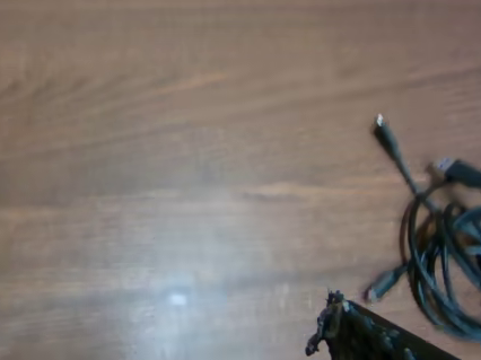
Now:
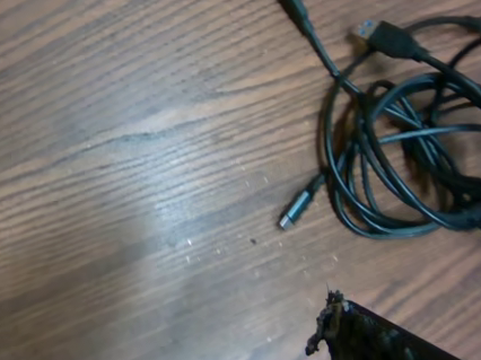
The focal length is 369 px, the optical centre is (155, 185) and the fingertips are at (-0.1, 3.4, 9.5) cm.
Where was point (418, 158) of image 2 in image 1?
out of view
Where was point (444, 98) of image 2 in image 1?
out of view
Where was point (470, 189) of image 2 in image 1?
out of view
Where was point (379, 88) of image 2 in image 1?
[456, 209]
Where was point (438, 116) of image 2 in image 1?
out of view
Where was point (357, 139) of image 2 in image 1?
[438, 242]
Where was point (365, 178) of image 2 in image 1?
[446, 279]
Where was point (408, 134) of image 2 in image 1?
out of view
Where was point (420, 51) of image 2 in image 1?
out of view
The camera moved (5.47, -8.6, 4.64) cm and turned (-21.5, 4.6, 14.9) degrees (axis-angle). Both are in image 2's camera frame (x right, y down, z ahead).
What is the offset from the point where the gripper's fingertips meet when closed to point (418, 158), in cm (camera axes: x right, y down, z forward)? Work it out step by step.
Match in image 1: out of view, so can't triangulate
Depth: about 24.2 cm
Right of the camera: about 17.5 cm
Down from the camera: about -1.8 cm
Offset = (right, down, depth) - fingertips = (17.5, -1.8, 24.2) - (-0.1, 3.4, 9.5) = (17.6, -5.2, 14.7) cm
Would the fingertips close on that exact spot? no
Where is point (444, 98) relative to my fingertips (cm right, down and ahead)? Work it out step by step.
Match in image 1: out of view, so can't triangulate
Depth: about 23.7 cm
Right of the camera: about 18.8 cm
Down from the camera: about -5.7 cm
Offset = (right, down, depth) - fingertips = (18.8, -5.7, 23.7) - (-0.1, 3.4, 9.5) = (18.9, -9.1, 14.2) cm
Would the fingertips close on that exact spot? no
